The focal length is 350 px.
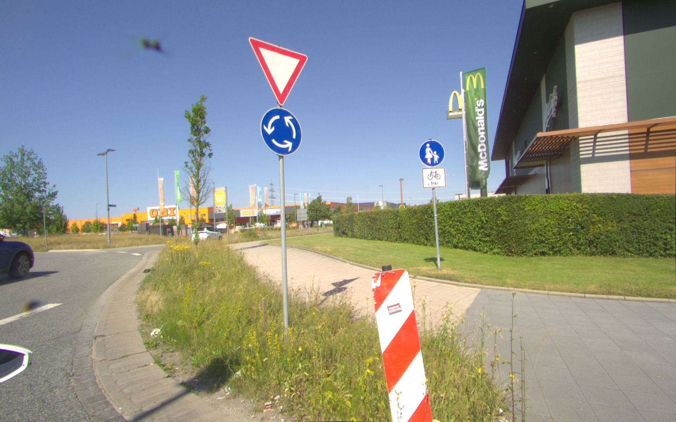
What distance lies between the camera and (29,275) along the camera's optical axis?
379 inches

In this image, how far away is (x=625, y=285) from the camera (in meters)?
5.92

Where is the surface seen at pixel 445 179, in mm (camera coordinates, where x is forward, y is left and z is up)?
(7883, -2441, 827)

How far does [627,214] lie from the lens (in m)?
8.46

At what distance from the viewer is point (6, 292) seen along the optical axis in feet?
23.6

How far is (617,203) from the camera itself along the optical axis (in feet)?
27.9

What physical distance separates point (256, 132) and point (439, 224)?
9996 mm

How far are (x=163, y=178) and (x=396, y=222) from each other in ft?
134

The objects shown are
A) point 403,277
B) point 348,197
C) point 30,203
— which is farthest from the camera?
point 348,197

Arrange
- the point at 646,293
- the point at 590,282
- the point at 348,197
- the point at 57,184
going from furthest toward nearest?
the point at 348,197 > the point at 57,184 > the point at 590,282 > the point at 646,293

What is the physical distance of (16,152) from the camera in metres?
40.0

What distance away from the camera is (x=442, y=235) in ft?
42.5

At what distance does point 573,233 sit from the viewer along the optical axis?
29.7 ft

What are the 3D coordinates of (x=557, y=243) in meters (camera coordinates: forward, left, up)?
(9.26, -5.88, -0.67)

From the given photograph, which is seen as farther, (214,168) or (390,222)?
(390,222)

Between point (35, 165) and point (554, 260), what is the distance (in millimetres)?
52047

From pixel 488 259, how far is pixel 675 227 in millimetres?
4141

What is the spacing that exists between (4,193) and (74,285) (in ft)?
145

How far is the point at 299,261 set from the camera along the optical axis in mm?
11250

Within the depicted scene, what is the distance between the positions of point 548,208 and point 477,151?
13639mm

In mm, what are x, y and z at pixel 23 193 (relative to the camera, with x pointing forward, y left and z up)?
(39351, 35877, 2656)

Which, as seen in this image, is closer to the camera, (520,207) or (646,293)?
(646,293)

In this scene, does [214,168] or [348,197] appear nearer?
[214,168]
